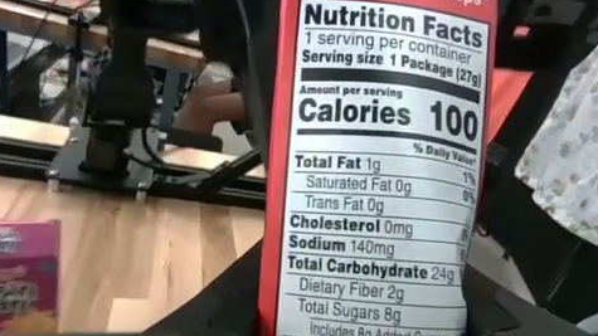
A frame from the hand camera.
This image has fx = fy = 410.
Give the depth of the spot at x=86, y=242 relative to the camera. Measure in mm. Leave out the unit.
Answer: 461
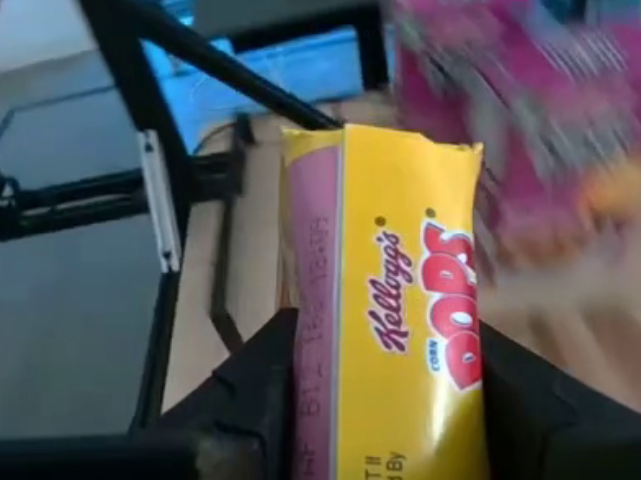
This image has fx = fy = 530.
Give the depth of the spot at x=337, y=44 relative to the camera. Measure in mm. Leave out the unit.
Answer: 904
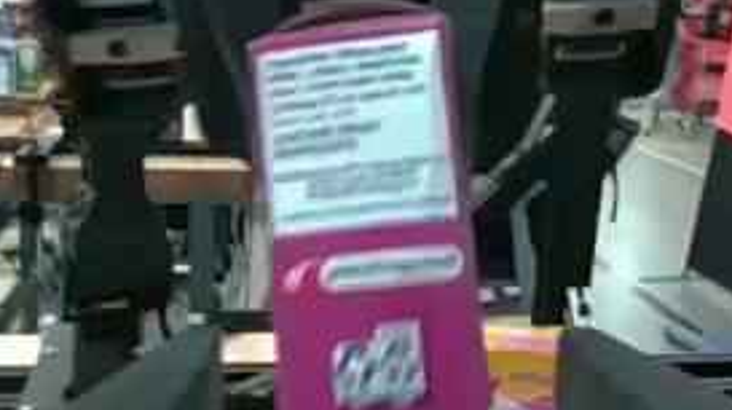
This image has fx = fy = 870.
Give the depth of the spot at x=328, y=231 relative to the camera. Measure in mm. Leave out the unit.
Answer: 135
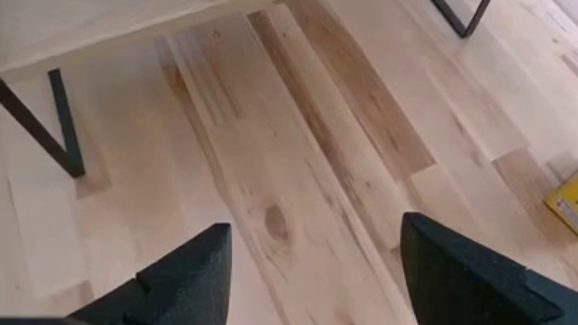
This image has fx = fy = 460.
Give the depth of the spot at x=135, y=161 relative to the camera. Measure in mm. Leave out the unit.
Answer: 414
